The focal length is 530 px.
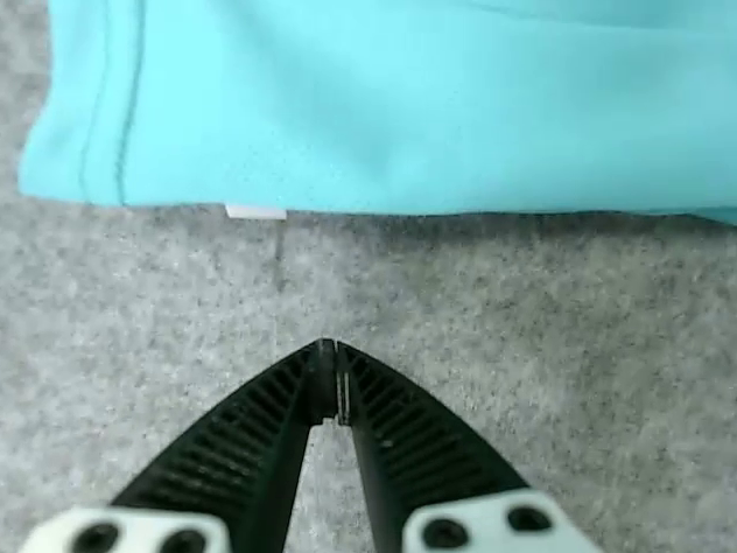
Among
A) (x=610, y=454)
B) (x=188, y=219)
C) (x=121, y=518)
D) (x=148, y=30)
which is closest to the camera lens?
(x=121, y=518)

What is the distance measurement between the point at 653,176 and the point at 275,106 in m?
0.083

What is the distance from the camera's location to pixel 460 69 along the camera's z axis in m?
0.114

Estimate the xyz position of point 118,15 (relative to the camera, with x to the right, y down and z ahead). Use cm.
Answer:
(-5.1, -5.3, 10.6)

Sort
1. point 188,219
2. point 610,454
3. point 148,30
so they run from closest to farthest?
1. point 148,30
2. point 188,219
3. point 610,454

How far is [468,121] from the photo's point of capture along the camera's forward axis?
11.5 centimetres

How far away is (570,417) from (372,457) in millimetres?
78

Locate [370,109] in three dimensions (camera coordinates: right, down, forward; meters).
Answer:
(0.000, -0.036, 0.114)

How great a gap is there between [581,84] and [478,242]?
0.137 ft

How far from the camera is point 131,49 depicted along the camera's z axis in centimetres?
10.7

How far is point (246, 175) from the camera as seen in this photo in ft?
0.357

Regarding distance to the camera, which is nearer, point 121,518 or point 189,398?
point 121,518

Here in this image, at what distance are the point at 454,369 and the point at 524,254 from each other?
3.5 centimetres

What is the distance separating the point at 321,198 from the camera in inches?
4.35

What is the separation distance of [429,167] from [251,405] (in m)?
0.061

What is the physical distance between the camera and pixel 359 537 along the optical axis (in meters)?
0.155

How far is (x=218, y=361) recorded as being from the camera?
14.0 centimetres

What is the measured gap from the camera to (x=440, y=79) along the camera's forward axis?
11.4 cm

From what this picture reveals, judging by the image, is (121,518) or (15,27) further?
(15,27)

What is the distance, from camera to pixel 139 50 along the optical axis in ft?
0.350

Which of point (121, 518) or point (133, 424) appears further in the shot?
point (133, 424)

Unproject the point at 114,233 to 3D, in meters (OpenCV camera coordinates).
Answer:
(-0.063, -0.011, 0.130)

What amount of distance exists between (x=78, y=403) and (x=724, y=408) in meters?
0.176
